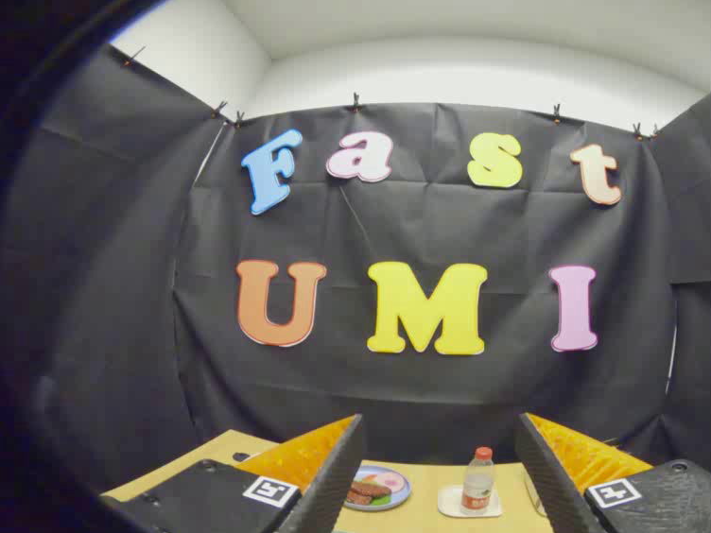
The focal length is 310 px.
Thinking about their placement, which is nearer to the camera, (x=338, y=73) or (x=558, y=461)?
(x=558, y=461)

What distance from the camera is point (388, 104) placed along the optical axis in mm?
1083

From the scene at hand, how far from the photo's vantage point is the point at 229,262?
3.413 ft

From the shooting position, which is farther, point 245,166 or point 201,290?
point 245,166

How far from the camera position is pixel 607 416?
0.57 meters

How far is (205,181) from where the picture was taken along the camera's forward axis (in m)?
1.11

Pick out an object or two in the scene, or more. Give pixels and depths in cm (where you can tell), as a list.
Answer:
- cutlery holder (534, 495)
- small bottle (479, 480): 37.8 cm

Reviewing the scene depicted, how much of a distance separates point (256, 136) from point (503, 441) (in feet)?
5.29

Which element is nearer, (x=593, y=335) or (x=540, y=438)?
(x=540, y=438)

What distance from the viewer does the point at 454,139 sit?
967mm

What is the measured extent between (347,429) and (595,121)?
1472 mm

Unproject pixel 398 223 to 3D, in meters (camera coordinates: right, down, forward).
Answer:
(0.129, -0.153, 0.930)

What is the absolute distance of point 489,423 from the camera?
0.72 metres

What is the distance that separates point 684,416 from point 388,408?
3.047 ft

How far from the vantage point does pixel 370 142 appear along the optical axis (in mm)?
1040

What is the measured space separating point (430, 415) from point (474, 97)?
1.50 metres

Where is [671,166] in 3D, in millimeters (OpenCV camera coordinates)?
(1029, -450, 555)

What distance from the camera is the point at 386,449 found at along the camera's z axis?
2.564ft
